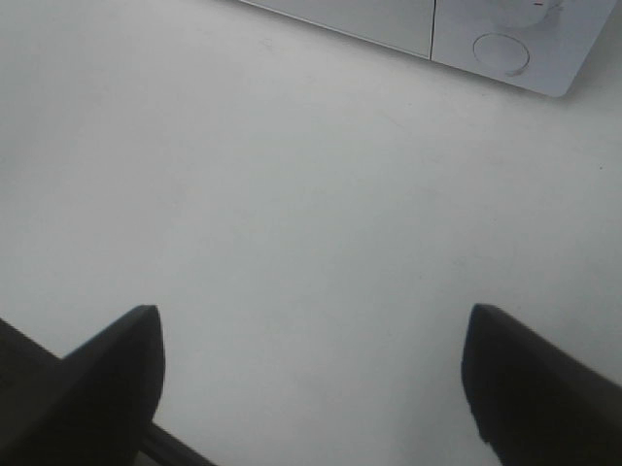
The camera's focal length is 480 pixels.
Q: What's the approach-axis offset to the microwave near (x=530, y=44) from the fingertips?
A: ~21.1 centimeters.
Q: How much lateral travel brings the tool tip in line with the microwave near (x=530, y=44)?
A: 13.7 centimeters to the right.
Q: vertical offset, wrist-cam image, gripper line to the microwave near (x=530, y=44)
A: 6.3 centimeters up.
